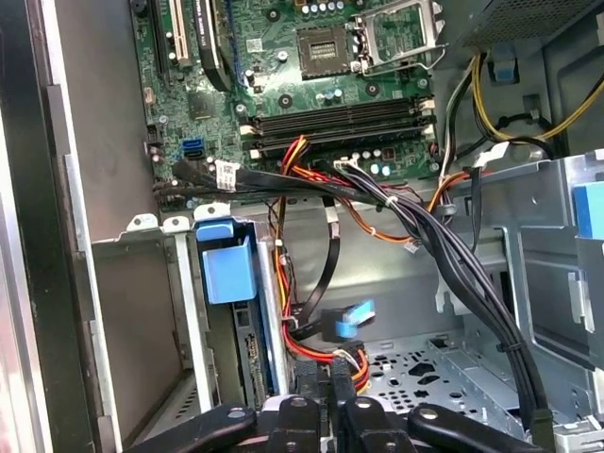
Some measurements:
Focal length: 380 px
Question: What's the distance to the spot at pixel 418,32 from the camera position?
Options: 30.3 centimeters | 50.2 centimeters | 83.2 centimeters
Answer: 30.3 centimeters

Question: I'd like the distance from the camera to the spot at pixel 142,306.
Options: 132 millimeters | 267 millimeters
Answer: 267 millimeters

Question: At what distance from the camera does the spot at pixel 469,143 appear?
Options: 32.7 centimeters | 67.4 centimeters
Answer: 32.7 centimeters

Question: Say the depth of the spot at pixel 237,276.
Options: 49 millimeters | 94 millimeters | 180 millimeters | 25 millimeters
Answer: 180 millimeters

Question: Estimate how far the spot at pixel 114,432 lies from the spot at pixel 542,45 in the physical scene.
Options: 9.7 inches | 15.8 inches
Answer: 15.8 inches

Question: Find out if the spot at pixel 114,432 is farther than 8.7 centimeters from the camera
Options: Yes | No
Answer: Yes

